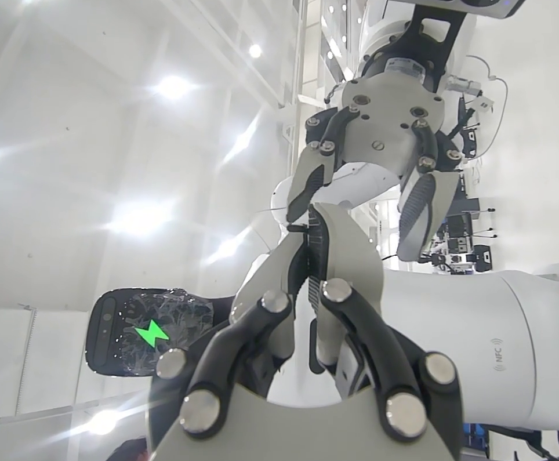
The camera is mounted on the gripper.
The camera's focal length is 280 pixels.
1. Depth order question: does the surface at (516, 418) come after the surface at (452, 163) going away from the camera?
Yes.
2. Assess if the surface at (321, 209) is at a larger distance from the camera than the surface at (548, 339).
No.
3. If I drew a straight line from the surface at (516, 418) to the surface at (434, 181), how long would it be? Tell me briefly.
Close to 0.376 m.
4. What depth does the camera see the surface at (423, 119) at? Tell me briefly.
Roughly 0.161 m.
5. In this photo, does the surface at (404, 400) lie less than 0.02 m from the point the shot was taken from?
No.
